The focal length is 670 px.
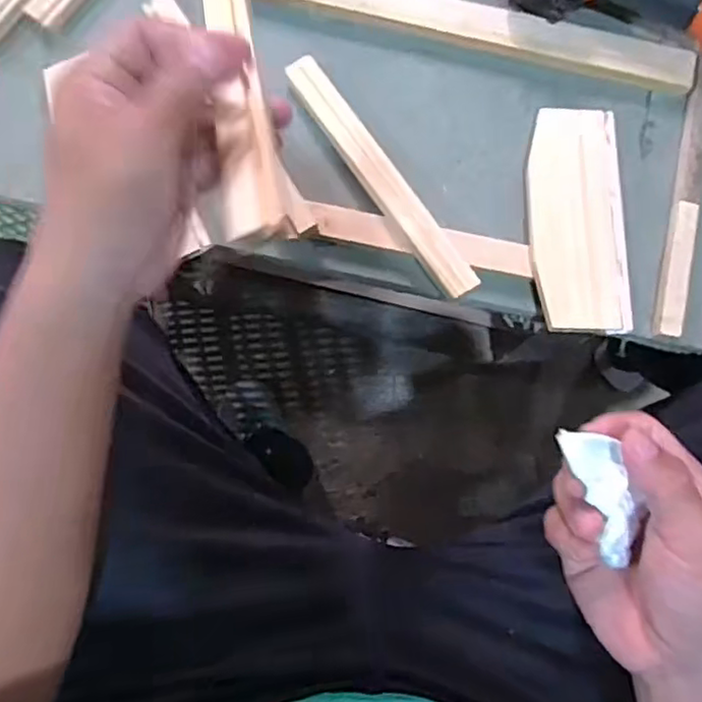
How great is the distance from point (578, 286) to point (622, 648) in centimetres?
25.4

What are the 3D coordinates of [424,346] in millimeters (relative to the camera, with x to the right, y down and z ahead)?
(107, -7, 947)

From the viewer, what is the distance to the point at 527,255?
0.502 metres

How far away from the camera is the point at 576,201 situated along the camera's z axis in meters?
0.505

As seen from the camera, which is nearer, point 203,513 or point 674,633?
point 674,633

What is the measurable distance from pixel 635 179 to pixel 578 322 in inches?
5.70

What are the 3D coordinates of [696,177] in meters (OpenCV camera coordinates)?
(0.274, -0.138, 0.513)

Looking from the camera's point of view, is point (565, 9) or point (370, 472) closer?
point (565, 9)

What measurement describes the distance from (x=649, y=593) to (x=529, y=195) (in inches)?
12.09

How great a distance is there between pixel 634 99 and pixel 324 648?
1.592 feet

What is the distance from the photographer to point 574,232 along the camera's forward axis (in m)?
0.500

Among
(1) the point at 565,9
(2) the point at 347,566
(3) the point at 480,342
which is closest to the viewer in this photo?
(2) the point at 347,566

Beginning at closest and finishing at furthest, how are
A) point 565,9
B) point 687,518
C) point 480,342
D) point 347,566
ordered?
point 687,518 → point 347,566 → point 565,9 → point 480,342

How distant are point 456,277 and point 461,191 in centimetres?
8.9

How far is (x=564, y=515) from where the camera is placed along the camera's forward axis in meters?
0.338

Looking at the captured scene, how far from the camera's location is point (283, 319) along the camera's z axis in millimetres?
947

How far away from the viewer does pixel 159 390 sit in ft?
1.584

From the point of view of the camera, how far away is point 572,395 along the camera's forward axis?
0.949 meters

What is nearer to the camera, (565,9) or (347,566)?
(347,566)

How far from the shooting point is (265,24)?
1.811 ft

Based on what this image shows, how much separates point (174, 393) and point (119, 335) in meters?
0.172

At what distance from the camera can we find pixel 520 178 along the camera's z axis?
1.745 feet

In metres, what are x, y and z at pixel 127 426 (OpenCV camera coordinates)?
(-0.149, 0.051, 0.458)
